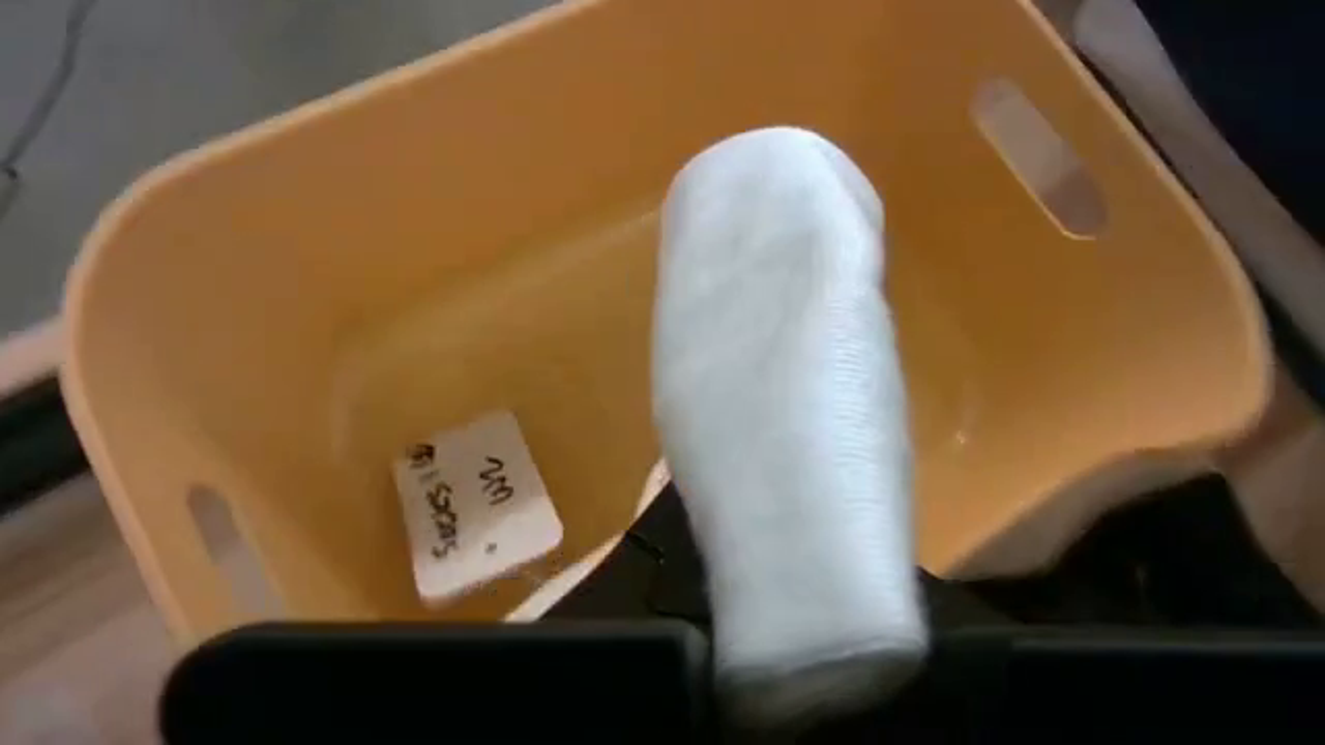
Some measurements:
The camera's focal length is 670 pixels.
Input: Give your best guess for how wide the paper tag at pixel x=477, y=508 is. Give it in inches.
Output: approximately 1.5 inches
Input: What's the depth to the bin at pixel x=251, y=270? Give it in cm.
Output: approximately 13.4 centimetres
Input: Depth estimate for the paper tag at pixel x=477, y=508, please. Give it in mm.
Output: approximately 182 millimetres
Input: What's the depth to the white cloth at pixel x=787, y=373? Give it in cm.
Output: approximately 7.4 centimetres
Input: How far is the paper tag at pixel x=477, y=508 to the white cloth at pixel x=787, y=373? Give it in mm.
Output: approximately 131 millimetres
